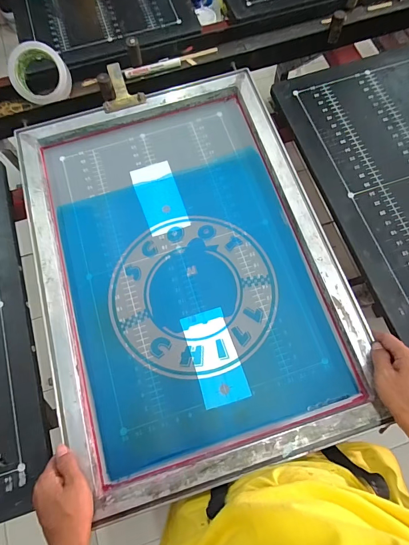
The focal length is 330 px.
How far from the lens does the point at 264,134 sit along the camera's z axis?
60.4 cm

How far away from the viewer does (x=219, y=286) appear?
21.40 inches

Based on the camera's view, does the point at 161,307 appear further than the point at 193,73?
No

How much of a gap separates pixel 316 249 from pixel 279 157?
18.5 centimetres

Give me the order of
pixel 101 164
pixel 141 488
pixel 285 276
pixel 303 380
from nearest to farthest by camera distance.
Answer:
pixel 141 488
pixel 303 380
pixel 285 276
pixel 101 164

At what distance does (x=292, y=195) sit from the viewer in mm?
564

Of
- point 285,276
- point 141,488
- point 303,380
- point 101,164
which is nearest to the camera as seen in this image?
point 141,488

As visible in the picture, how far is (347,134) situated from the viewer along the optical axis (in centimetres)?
63.7

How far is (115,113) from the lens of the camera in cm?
63.6

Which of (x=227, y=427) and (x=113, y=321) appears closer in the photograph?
(x=227, y=427)

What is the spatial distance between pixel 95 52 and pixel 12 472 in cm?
81.8

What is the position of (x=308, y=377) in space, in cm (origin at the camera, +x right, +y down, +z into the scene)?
(15.8, 16.0, 49.5)

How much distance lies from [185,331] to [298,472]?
0.795 feet

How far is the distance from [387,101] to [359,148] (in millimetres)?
138

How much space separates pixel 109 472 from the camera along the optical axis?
0.460 m

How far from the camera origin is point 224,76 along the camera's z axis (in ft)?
2.138

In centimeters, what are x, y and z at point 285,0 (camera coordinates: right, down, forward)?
(18.7, -62.7, 75.2)

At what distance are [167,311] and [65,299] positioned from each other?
0.163 meters

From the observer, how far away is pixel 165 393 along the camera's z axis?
19.45 inches

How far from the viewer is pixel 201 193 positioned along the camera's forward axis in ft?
1.977

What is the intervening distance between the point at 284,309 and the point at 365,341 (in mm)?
125

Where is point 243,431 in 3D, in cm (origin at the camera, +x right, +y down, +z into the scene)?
(5.6, 23.1, 47.4)
